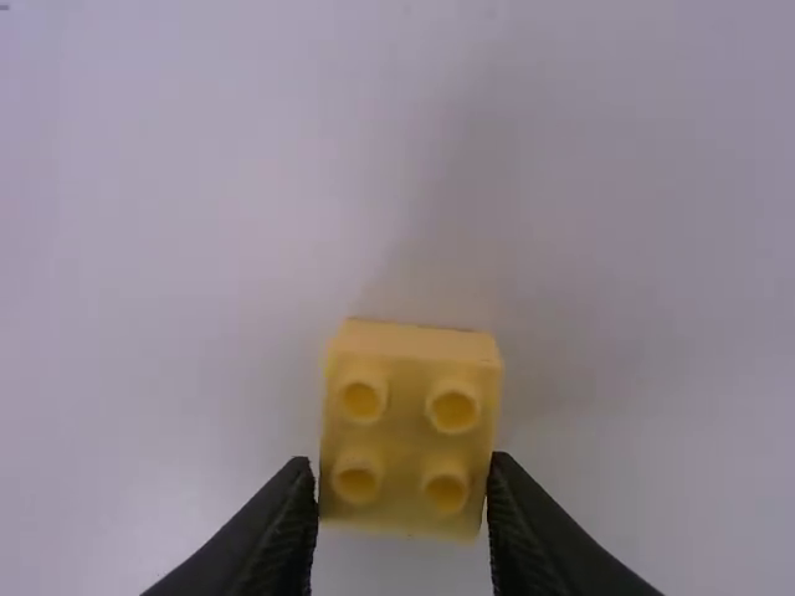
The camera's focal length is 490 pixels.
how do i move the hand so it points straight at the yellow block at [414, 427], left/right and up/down 0.1 inches right / 0.6 inches up.
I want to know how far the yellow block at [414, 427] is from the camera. Roughly 3.4 inches.
